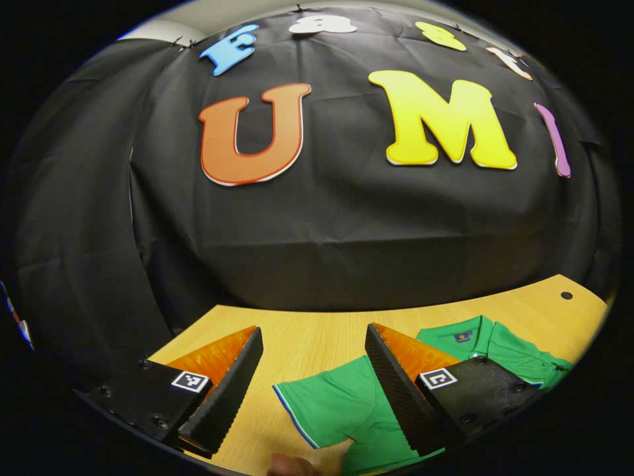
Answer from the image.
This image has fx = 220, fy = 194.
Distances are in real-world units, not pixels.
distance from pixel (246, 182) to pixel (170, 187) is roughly 21.2 centimeters
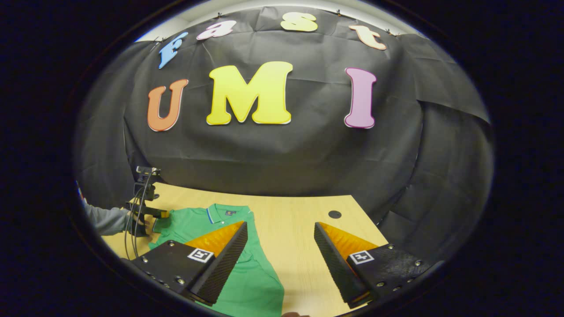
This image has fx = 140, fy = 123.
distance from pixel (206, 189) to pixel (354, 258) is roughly 70.1 centimeters
